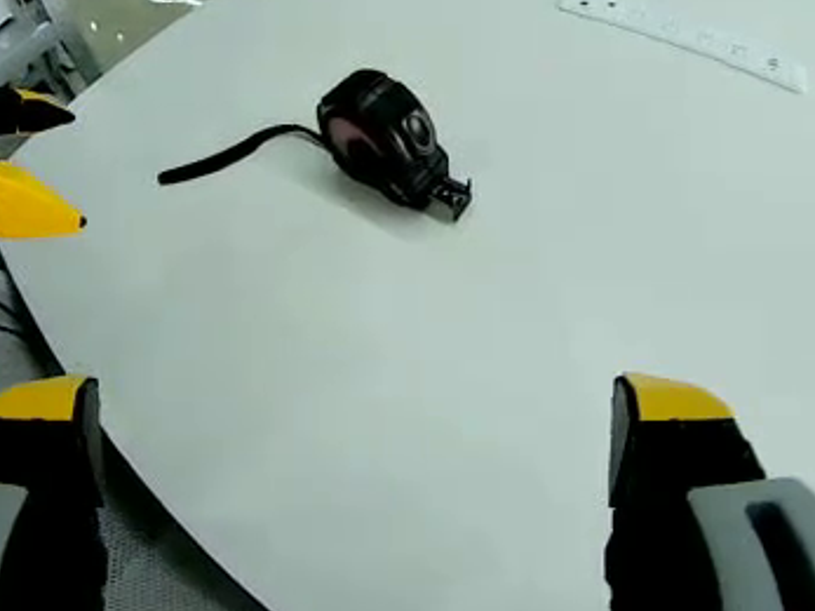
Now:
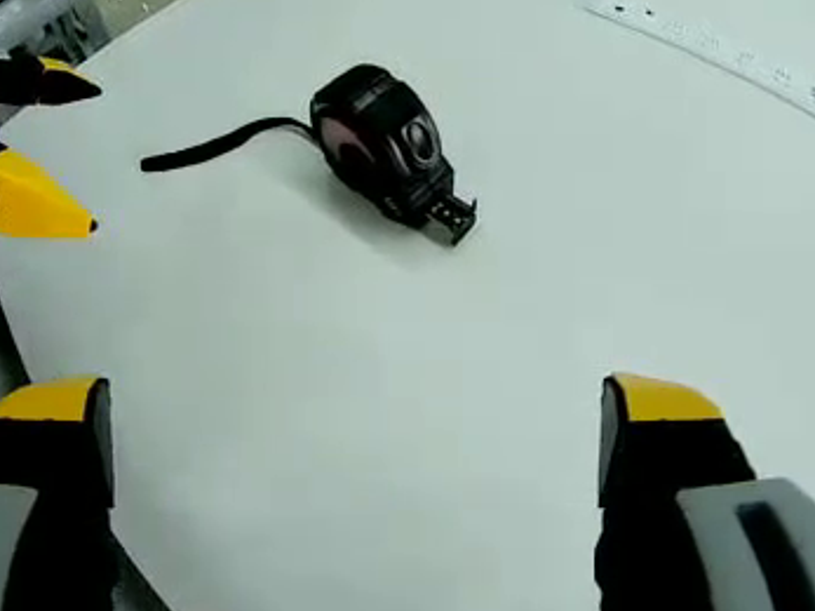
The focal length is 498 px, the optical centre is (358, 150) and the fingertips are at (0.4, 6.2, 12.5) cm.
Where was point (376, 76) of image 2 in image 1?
[375, 78]
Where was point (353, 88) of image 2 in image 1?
[356, 89]
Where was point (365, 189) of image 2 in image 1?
[371, 179]
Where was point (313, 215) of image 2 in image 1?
[325, 207]
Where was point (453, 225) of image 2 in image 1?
[453, 203]
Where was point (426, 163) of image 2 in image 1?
[425, 150]
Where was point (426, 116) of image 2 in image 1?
[421, 110]
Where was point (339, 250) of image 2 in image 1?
[349, 239]
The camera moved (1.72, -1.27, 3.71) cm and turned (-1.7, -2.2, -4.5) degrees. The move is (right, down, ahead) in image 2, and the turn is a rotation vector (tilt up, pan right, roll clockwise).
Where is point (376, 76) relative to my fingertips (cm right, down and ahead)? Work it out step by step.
Same point in image 1: (375, 78)
Lens distortion: small
Corrected for the turn = (375, 78) rotated by (1.7, 2.2, 4.5) degrees = (401, 65)
Parallax in x = 401 - 376 = 25 px
Pixels from centre = 401 - 358 = 43 px
Depth = (focal length × move right - pixels from centre × move ahead) / parallax = (498 × 1.72 - 43 × 3.71) / 25 = (856.56 - 159.53) / 25 = 697.03 / 25 = 27.9 cm
Right of the camera = (x - centre x) × depth / focal length = (376 - 358) × 27.9 / 498 = 1.0 cm
Down from the camera = (y - centre y) × depth / focal length = (76 - 150) × 27.9 / 498 = -4.1 cm
From the fingertips = (right, down, depth) - fingertips = (1.0, -4.1, 27.9) - (0.4, 6.2, 12.5) = (0.6, -10.3, 15.4) cm
Is that point where the fingertips would close? no
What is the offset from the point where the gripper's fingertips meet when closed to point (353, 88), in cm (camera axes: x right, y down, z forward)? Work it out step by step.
Same point in image 1: (356, 89)
Lens distortion: small
Corrected for the turn = (356, 89) rotated by (1.7, 2.2, 4.5) degrees = (381, 75)
Parallax in x = 381 - 353 = 28 px
Pixels from centre = 381 - 358 = 23 px
Depth = (focal length × move right - pixels from centre × move ahead) / parallax = (498 × 1.72 - 23 × 3.71) / 28 = (856.56 - 85.33) / 28 = 771.23 / 28 = 27.5 cm
Right of the camera = (x - centre x) × depth / focal length = (353 - 358) × 27.5 / 498 = -0.3 cm
Down from the camera = (y - centre y) × depth / focal length = (88 - 150) × 27.5 / 498 = -3.4 cm
From the fingertips = (right, down, depth) - fingertips = (-0.3, -3.4, 27.5) - (0.4, 6.2, 12.5) = (-0.7, -9.6, 15.0) cm
Is that point where the fingertips would close? no
